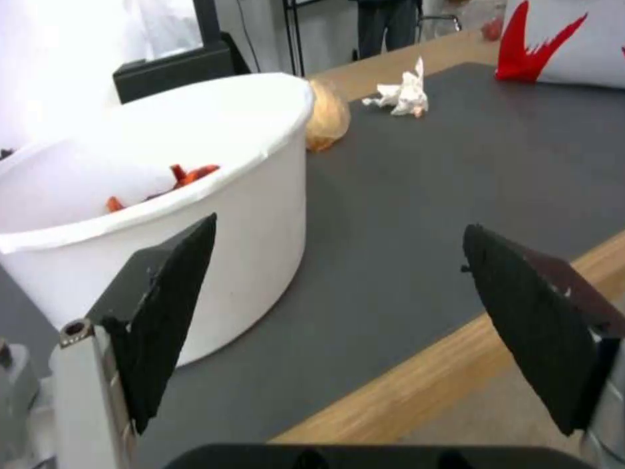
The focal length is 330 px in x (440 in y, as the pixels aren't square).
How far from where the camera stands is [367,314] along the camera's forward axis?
20.4cm

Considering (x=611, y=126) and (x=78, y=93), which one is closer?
(x=611, y=126)

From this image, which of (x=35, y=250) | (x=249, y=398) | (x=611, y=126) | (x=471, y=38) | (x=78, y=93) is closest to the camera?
(x=35, y=250)

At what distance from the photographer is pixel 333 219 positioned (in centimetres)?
28.8

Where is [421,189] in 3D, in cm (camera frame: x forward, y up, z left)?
(29.9, 3.1, -10.1)

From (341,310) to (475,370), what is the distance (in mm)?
81

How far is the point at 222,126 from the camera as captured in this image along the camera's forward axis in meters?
0.318

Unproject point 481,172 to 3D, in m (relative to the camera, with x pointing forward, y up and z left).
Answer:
(0.303, 0.044, -0.159)

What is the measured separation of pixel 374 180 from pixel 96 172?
257 mm

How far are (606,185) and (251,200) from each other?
0.914 feet

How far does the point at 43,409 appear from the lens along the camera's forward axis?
7.0 centimetres

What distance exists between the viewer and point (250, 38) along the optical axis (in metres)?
2.749

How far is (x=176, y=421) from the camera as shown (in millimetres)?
173

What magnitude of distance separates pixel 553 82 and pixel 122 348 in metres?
0.557

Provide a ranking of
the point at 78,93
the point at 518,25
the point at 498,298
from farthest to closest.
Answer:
the point at 78,93, the point at 518,25, the point at 498,298

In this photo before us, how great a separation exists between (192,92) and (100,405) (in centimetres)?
30.0

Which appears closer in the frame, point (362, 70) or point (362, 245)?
point (362, 245)

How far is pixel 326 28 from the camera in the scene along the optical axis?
299.8 cm

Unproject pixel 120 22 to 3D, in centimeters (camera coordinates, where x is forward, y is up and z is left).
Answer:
(61.2, 30.2, 36.5)

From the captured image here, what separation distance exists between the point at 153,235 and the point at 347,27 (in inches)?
129.43

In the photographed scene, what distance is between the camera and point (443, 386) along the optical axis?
0.572 ft

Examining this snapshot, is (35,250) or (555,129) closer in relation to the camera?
(35,250)

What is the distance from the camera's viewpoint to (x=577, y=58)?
0.394 metres
